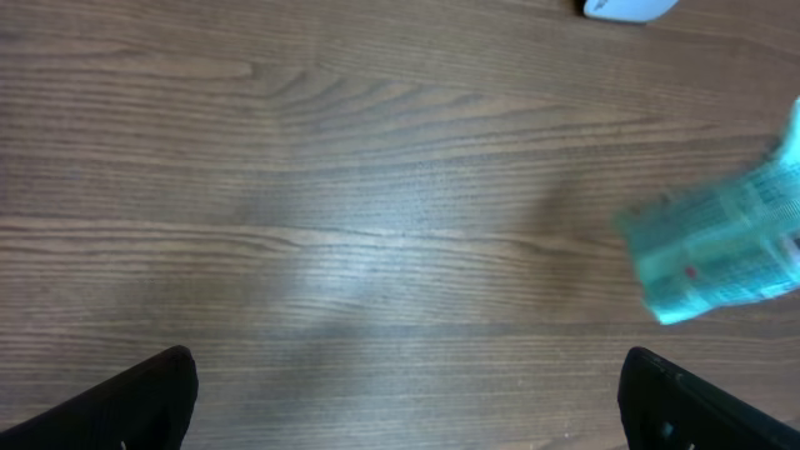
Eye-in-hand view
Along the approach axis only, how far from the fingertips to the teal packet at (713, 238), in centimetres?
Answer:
About 12.4 cm along the axis.
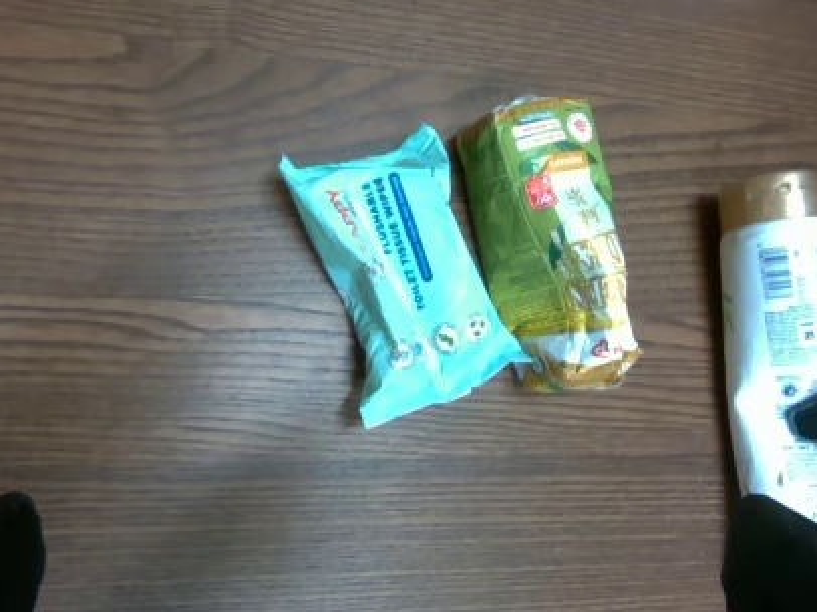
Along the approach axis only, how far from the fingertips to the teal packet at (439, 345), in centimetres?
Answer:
About 17.8 cm along the axis.
